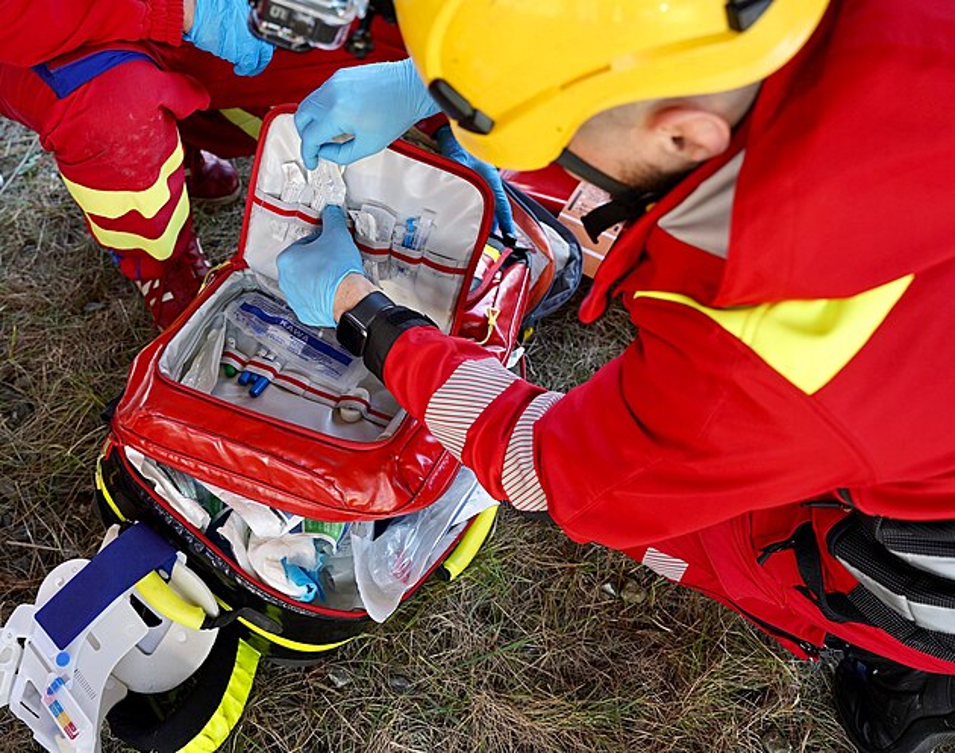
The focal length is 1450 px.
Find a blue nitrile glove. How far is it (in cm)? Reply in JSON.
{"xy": [361, 111], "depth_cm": 160.5}
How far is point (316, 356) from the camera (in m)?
1.709
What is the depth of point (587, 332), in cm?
214.8
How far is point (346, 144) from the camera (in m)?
1.642
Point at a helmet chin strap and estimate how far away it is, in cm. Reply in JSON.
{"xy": [619, 194], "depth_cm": 131.5}
